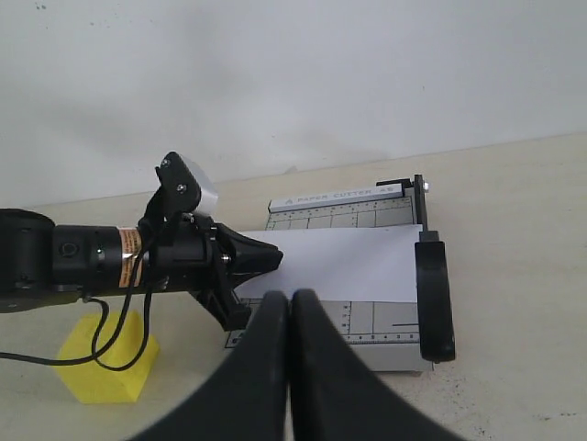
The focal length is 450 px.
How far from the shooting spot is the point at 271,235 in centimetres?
52.7

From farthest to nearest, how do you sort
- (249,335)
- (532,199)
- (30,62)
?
(30,62)
(532,199)
(249,335)

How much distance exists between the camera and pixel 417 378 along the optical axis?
37.0 centimetres

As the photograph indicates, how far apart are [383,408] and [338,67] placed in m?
0.568

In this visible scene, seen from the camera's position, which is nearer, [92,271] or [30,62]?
[92,271]

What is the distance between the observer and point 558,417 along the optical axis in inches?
12.42

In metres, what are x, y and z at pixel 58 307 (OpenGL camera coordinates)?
(-0.306, -0.139, -0.598)

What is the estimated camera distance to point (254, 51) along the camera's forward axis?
1.990ft

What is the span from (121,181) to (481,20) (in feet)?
2.010

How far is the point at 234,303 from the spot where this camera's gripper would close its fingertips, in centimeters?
24.1

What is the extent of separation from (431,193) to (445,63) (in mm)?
161

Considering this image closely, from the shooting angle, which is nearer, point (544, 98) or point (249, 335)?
point (249, 335)

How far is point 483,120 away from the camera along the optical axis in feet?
1.958

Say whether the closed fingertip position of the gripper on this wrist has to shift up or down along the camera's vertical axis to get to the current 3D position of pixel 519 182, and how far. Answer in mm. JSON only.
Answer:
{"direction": "up", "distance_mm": 54}

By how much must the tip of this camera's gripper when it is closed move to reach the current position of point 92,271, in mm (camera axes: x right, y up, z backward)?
(-145, -19, -213)

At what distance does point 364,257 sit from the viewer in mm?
449

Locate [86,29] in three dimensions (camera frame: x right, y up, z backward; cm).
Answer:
(-28.9, 24.1, -64.2)

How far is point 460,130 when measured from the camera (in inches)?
24.03

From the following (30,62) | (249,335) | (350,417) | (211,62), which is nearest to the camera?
(350,417)

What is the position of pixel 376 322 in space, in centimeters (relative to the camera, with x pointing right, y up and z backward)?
(7.1, -10.2, -38.0)

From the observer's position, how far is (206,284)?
1.245 ft

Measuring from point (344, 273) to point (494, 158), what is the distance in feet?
0.936

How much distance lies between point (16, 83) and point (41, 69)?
0.062 metres

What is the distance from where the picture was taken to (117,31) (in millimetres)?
633

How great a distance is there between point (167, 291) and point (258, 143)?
0.358m

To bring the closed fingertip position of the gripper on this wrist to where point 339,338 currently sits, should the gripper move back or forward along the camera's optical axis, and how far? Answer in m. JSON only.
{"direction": "back", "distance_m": 0.029}
